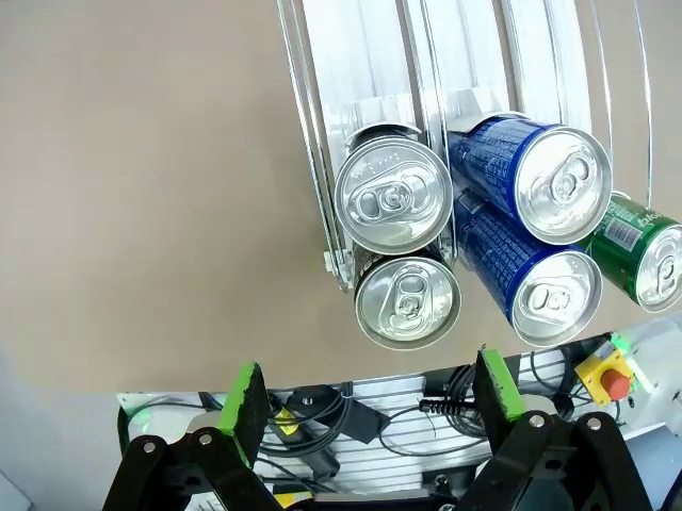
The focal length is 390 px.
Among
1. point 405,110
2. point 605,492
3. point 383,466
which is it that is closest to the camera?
point 605,492

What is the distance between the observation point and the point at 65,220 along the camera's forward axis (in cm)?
30.2

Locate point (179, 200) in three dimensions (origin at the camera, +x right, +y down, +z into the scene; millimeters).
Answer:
(-131, -49, 295)

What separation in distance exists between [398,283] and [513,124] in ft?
0.327

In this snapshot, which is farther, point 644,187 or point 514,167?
point 644,187

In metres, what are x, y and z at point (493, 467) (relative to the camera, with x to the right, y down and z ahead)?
(0.036, 0.048, 0.076)

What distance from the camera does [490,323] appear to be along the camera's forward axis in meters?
0.333

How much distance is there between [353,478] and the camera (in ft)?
2.062

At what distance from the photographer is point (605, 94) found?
248mm

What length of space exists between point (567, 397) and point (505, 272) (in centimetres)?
50.4

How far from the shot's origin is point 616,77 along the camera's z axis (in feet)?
0.790

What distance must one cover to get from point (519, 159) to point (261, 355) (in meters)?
0.287

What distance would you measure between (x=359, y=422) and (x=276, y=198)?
1.332ft

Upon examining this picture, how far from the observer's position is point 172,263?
31.6cm

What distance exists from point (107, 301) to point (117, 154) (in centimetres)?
14.8

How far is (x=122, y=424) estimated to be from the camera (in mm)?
561

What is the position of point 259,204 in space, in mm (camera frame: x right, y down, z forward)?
(-63, -43, 295)

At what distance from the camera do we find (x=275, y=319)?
1.099 feet

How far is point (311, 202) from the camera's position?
294 mm

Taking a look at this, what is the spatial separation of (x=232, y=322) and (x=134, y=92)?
0.217 metres

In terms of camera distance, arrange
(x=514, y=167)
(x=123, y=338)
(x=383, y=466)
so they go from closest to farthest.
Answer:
(x=514, y=167), (x=123, y=338), (x=383, y=466)

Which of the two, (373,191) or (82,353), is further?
(82,353)

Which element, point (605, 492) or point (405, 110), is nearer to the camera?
point (605, 492)
